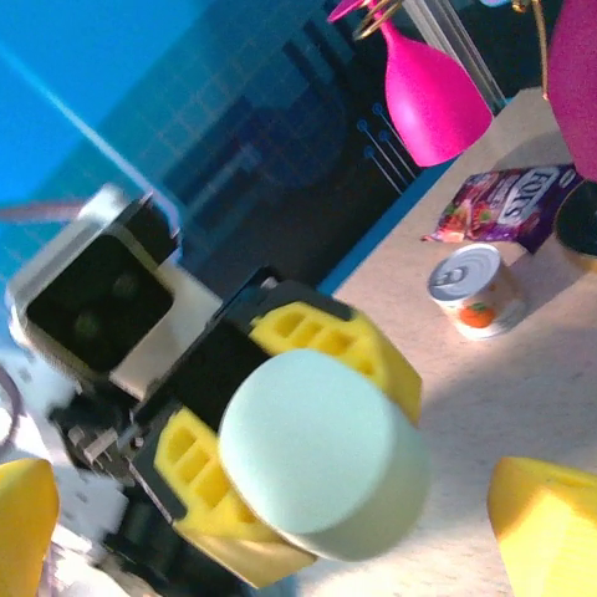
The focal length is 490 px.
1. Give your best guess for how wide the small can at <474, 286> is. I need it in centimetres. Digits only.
6.9
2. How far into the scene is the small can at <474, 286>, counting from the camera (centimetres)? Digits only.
45.3
